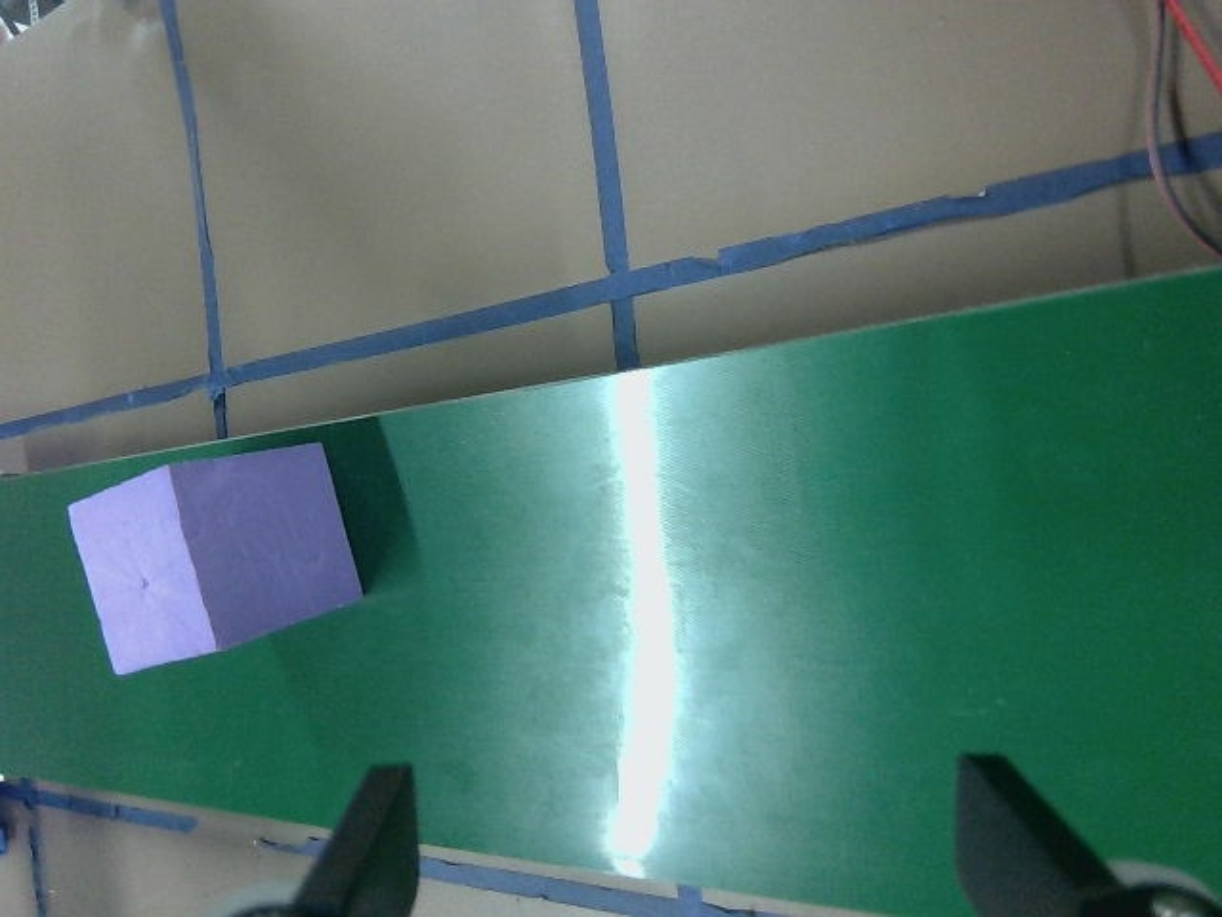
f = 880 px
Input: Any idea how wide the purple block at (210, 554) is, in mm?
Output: 60 millimetres.
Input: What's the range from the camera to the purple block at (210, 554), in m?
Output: 0.278 metres.
